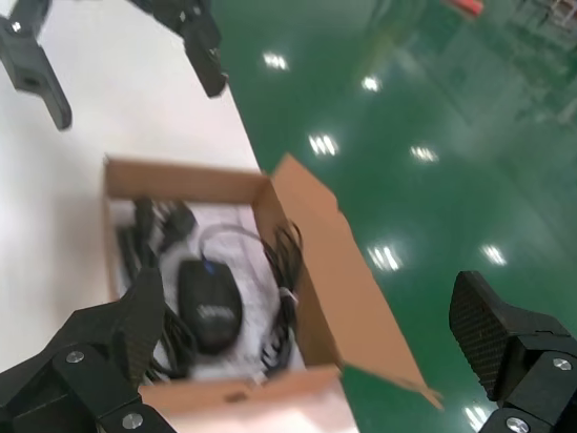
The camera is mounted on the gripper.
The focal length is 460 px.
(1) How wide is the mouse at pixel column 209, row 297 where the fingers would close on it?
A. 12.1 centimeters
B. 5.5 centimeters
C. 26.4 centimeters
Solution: B.
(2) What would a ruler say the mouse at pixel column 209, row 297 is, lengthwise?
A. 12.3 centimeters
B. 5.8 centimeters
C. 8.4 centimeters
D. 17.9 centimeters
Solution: C.
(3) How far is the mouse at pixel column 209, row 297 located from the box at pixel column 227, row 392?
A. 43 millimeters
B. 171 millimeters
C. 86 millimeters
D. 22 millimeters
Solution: C.
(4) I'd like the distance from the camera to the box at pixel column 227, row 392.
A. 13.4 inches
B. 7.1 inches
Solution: A.
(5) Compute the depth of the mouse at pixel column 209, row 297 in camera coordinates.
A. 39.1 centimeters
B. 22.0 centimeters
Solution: A.
